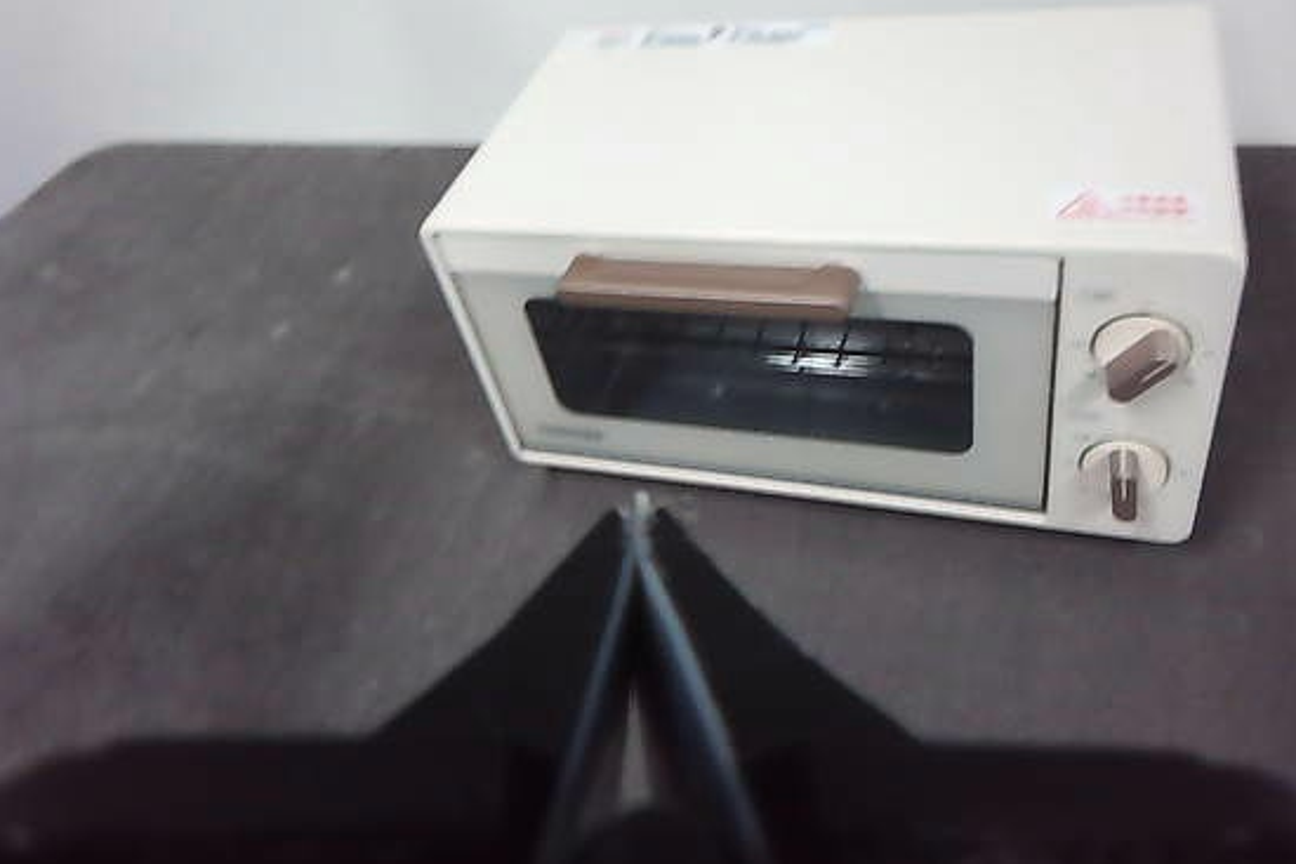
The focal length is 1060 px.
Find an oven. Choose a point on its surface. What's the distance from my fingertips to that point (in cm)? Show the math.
Where the fingertips would meet: pixel (639, 533), depth ≈ 13.4 cm
Oven: pixel (858, 250), depth ≈ 44.8 cm
Ahead = object depth − fingertip depth = 44.8 − 13.4 = 31.4 cm
Right of the fingertips ≈ 9.2 cm
Down from the fingertips ≈ -5.9 cm
Total distance = √(ahead² + right² + down²) = √(31.4² + 9.2² + (-5.9)²) = 33.2 cm
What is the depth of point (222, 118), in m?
1.056
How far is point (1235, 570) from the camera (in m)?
0.521
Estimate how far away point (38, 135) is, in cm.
114.6
